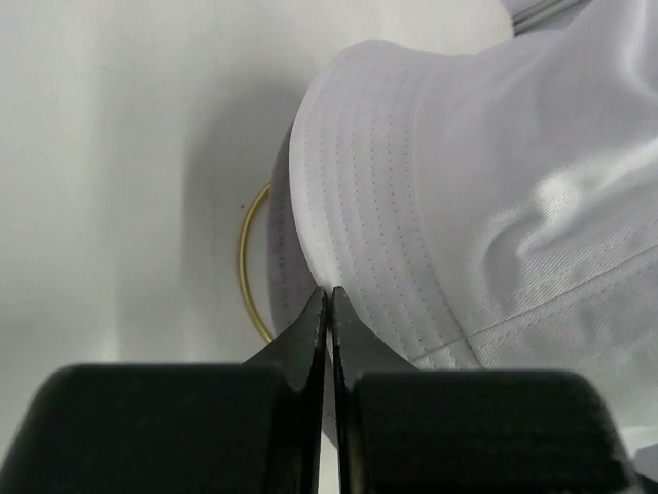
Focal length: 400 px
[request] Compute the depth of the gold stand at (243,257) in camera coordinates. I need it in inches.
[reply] About 9.6in
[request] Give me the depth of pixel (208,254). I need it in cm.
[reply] About 22.9cm
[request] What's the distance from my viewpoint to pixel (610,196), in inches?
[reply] About 4.7in
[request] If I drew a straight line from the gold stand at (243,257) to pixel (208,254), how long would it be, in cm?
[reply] About 2.3cm
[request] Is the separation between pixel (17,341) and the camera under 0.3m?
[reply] Yes
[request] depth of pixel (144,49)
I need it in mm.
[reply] About 220mm
